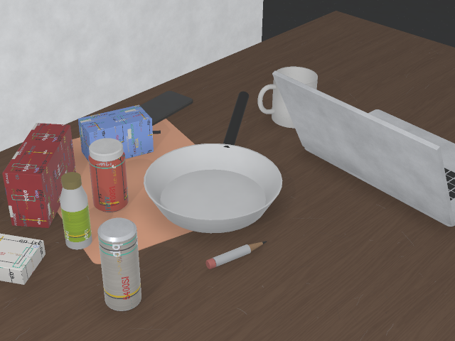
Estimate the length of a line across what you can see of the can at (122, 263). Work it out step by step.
True span ≈ 5.1 cm
Edges: (102, 265), (139, 263)
Span in the image = √((139 - 102)² + (265 - 263)²) = 37 px
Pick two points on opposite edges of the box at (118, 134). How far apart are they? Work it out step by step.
True span ≈ 13.6 cm
Edges: (81, 143), (151, 127)
Span in the image = √((151 - 81)² + (143 - 127)²) = 72 px
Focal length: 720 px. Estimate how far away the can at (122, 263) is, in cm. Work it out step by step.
Depth = focal length × true span / span in the image = 720 × 5.1 / 37 = 99.2 cm
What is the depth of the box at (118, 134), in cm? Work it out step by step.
Depth = focal length × true span / span in the image = 720 × 13.6 / 72 = 136.0 cm
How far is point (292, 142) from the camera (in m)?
1.443
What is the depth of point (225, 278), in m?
1.097
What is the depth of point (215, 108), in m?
1.561
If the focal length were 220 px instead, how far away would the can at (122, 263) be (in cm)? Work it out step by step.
Depth = focal length × true span / span in the image = 220 × 5.1 / 37 = 30.3 cm
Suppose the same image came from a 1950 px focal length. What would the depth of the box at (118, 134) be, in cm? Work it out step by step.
Depth = focal length × true span / span in the image = 1950 × 13.6 / 72 = 368.3 cm
